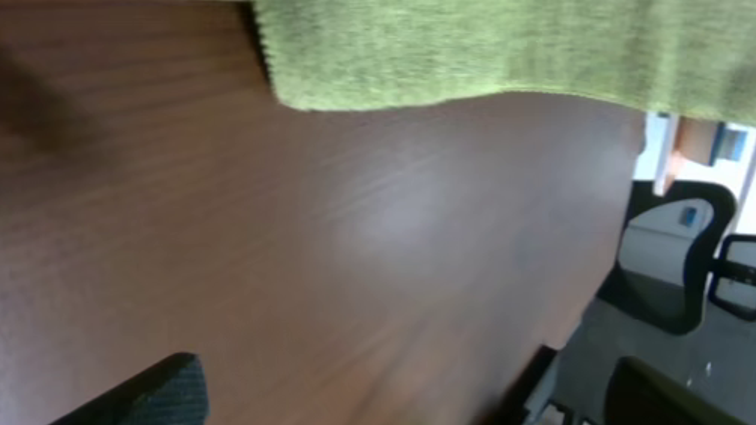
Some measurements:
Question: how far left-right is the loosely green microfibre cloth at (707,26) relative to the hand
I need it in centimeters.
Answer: 10.0 right

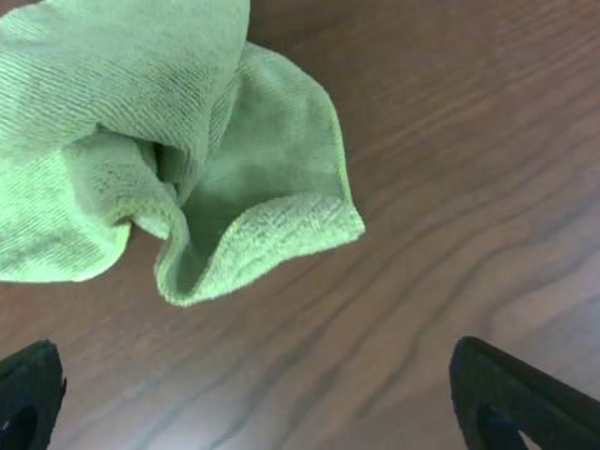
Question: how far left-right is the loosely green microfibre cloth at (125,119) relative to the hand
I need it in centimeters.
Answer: 4.6 left

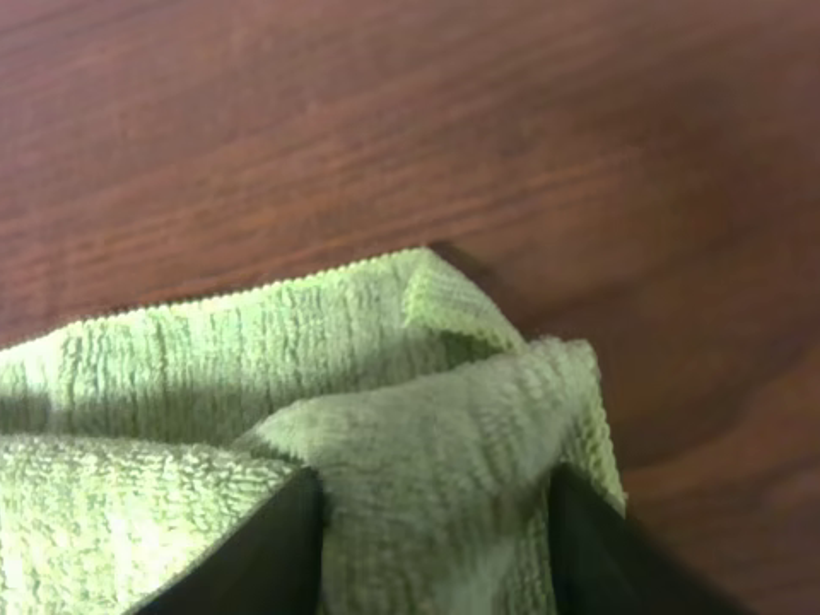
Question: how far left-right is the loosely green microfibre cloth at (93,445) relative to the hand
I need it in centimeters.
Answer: 7.4 left

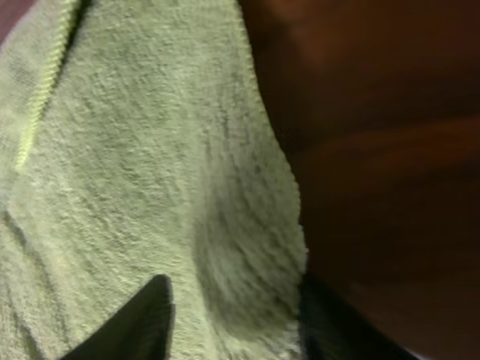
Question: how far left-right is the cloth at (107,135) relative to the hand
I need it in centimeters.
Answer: 4.2 left

